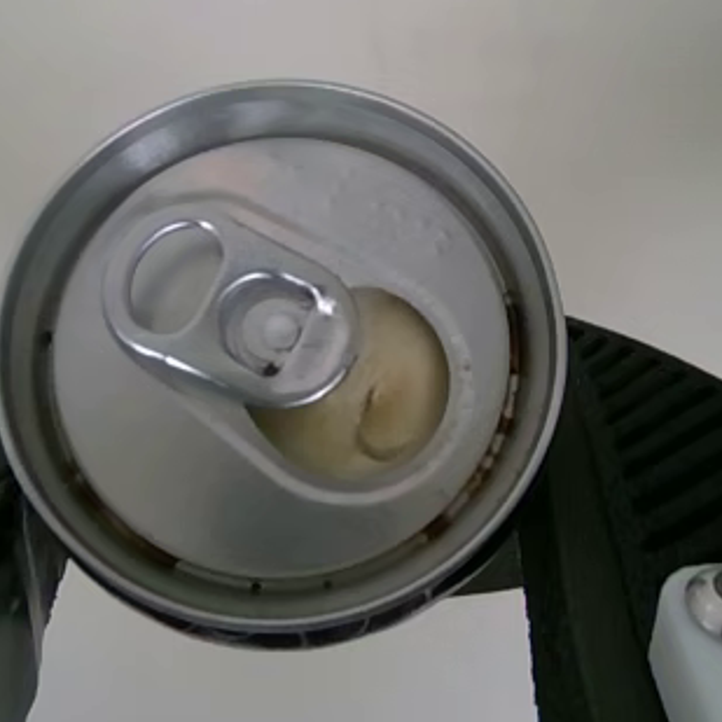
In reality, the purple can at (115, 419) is 6.3 centimetres wide.
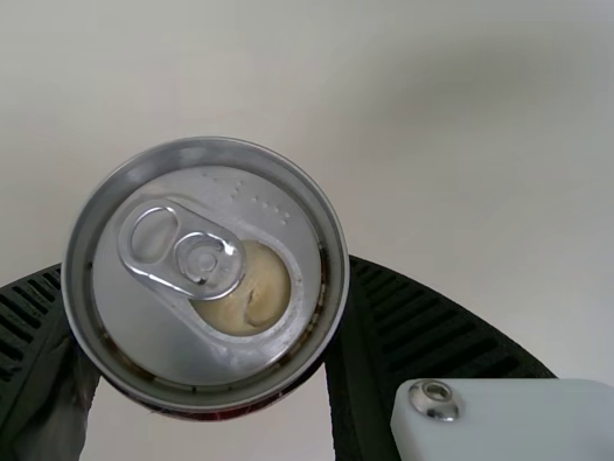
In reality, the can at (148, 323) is 6.2 centimetres wide.
